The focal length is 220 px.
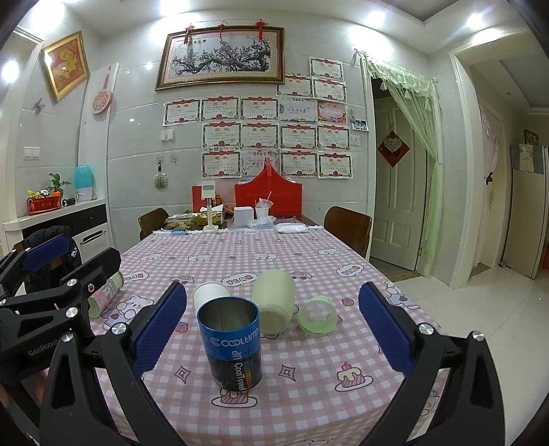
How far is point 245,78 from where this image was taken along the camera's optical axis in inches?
50.28

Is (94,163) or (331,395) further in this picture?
(94,163)

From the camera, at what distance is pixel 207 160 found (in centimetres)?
139.2

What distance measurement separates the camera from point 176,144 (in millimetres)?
1337

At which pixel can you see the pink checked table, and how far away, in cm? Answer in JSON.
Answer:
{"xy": [308, 373], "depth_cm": 23.8}

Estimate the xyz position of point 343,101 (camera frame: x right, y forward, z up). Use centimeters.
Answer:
(52.9, 141.3, 92.6)

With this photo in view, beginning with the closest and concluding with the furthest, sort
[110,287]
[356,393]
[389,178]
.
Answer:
[356,393], [110,287], [389,178]

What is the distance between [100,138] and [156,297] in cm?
159.5

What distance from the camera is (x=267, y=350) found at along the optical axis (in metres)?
0.284

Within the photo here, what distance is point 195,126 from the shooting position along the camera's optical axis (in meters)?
1.329

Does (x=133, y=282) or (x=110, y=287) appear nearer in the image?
(x=110, y=287)

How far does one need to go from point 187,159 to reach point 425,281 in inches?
96.41

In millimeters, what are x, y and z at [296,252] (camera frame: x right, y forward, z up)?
(73, 712, -98)

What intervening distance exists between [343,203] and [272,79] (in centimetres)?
106.1

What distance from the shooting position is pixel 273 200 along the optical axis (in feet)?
4.244

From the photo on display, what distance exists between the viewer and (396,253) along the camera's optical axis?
7.272 feet

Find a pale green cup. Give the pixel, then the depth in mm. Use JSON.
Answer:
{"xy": [274, 303], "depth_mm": 310}

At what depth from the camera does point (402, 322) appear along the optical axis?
7.1cm

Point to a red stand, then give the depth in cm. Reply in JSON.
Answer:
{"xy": [286, 196], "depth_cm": 130.3}

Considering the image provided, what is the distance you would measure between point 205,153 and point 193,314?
1.247 meters
